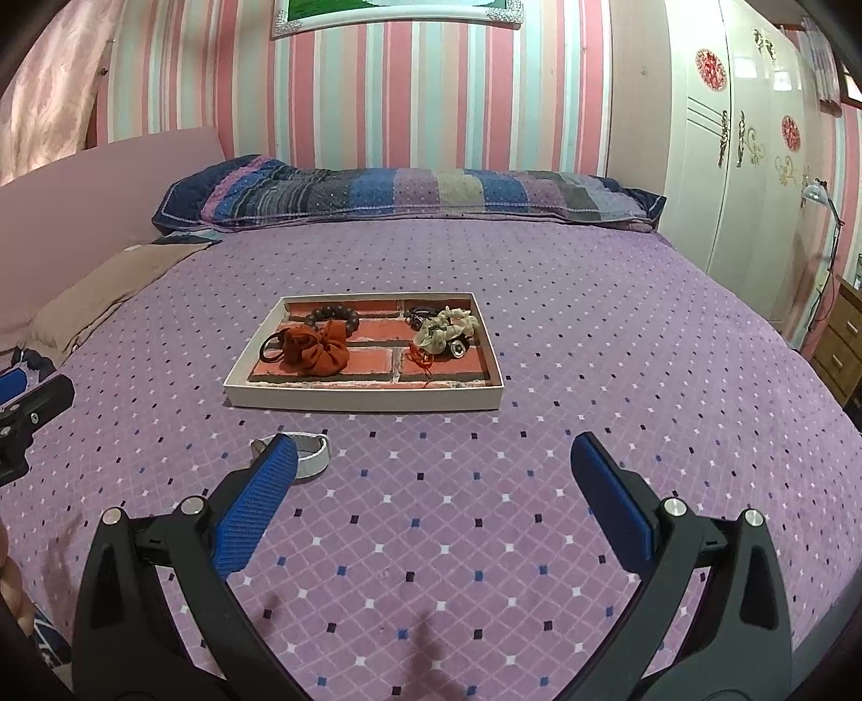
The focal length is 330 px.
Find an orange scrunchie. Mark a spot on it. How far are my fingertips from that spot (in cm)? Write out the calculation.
Where the fingertips would meet: pixel (432, 434), depth ~ 12.9 cm
Orange scrunchie: pixel (321, 354), depth ~ 41.3 cm
Forward = object depth - fingertip depth = 41.3 - 12.9 = 28.4 cm
Right of the fingertips ~ -14.0 cm
Down from the fingertips ~ -2.2 cm
Total distance = sqrt(forward**2 + right**2 + down**2) = sqrt(28.4**2 + (-14.0)**2 + (-2.2)**2) = 31.7 cm
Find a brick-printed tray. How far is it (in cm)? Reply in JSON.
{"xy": [351, 390], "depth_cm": 34.5}
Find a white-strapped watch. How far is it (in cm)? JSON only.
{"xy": [312, 446], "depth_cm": 30.5}
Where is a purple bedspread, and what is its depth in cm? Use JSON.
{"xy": [477, 578], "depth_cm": 20.8}
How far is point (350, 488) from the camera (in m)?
0.279
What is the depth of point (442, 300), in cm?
55.3
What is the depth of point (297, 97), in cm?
135.0
